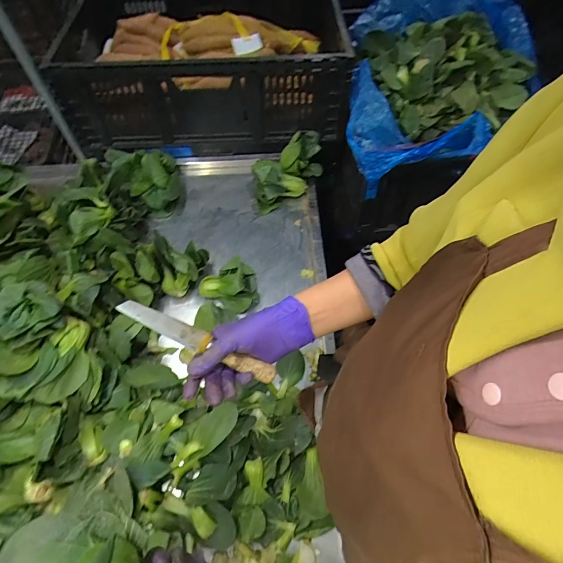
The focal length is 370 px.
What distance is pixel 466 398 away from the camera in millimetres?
221

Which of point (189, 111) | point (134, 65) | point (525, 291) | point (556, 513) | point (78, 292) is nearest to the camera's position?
point (556, 513)

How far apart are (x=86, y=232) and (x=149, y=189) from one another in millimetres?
180

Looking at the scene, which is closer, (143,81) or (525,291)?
(525,291)

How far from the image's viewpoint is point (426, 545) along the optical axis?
208 millimetres

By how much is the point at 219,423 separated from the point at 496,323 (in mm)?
436

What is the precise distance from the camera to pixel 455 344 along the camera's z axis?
8.26 inches

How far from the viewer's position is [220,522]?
0.494m

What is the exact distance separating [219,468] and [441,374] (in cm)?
41.1

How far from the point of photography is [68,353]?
53.9 cm

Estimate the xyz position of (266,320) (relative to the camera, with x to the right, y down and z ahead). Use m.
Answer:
(-0.018, 0.046, 0.436)

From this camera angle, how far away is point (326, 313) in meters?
0.438

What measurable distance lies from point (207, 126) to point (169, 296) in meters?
0.404

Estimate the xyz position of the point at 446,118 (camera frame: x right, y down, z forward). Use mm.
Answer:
(323, -318, 719)

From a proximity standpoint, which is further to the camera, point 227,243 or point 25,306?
point 227,243

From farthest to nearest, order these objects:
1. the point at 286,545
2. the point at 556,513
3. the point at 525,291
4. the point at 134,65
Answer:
the point at 134,65 > the point at 286,545 > the point at 525,291 > the point at 556,513

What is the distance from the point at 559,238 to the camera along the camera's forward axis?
0.188m

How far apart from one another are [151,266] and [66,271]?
0.155m

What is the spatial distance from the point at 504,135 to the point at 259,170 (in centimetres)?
58.4

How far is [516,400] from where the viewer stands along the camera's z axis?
0.190 metres

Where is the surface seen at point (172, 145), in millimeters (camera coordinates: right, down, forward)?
(-250, -311, 843)

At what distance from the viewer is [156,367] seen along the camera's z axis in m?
0.591

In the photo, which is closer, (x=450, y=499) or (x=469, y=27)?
(x=450, y=499)
